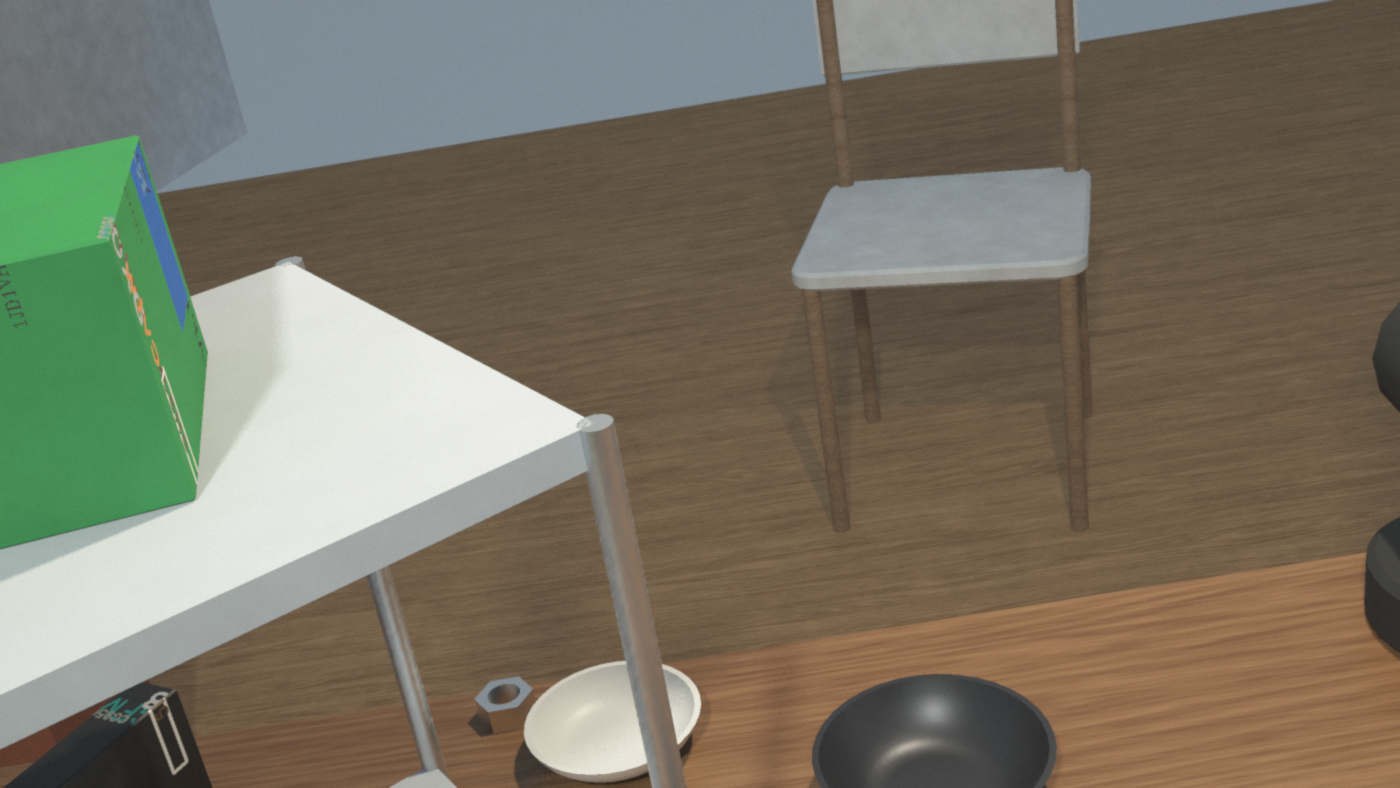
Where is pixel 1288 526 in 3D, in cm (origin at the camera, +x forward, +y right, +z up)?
(234.1, 89.4, -20.1)

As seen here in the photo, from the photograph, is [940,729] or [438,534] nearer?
[438,534]

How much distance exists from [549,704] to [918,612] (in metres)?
1.594

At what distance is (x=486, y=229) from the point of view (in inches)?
165.39

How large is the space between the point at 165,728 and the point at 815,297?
1.711 metres

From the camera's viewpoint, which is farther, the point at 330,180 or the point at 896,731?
the point at 330,180

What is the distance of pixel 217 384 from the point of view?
514mm

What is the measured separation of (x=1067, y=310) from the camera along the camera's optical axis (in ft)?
7.384

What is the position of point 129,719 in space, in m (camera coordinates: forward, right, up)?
(0.695, -0.257, -0.147)

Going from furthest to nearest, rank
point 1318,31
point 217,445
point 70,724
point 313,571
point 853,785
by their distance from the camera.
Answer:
point 1318,31, point 70,724, point 853,785, point 217,445, point 313,571

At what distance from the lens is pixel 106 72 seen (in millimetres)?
4847

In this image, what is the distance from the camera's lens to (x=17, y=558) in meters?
0.423

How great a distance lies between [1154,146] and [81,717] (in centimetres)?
304.3

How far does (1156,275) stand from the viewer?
3.249 m

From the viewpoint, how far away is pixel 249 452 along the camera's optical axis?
0.462 m

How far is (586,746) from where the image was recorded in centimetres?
73.7

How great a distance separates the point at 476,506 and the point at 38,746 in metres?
1.565

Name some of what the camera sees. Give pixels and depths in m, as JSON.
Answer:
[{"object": "nut", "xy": [505, 704], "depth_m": 0.761}]
